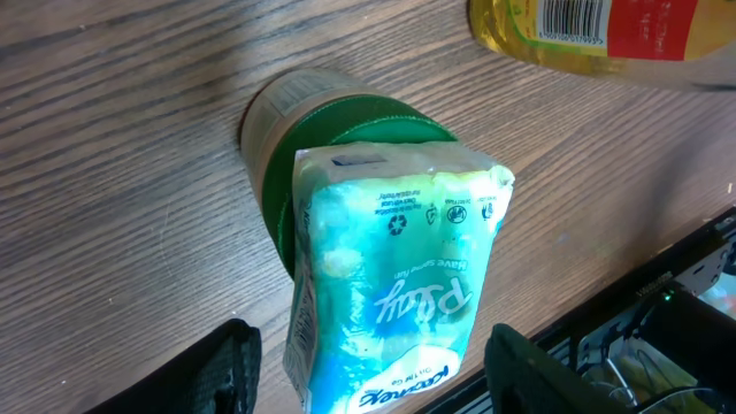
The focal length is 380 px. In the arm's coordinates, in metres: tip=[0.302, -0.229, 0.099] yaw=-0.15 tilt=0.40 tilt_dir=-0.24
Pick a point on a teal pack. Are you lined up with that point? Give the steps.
Teal pack: at (397, 288)
Spot straight below the gripper: (365, 340)
Error right in the image ≈ 0.007 m
Error up in the image ≈ 0.017 m
Image right, in the arm's axes = (cos(yaw), sin(yaw)) = (cos(-0.15), sin(-0.15)) = (0.989, -0.149)
Image up, in the arm's axes = (-sin(yaw), cos(yaw)) = (0.149, 0.989)
Move = error right * image right + error up * image up = 0.007 * (0.989, -0.149) + 0.017 * (0.149, 0.989) = (0.009, 0.016) m
New position = tip + move = (0.302, -0.229) + (0.009, 0.016) = (0.311, -0.213) m
Distance to move = sqrt(0.009^2 + 0.016^2) = 0.018 m
Lined up (within 0.02 m)? 0.018 < 0.02, so yes
